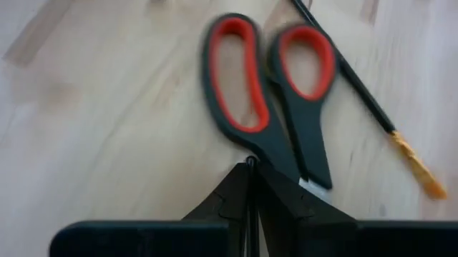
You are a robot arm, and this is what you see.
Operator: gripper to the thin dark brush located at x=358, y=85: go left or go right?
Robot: right
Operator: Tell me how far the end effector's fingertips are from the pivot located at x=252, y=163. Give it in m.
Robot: 0.005
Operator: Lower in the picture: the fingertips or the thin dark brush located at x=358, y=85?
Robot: the fingertips
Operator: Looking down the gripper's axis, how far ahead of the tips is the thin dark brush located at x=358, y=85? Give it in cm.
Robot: 3.2
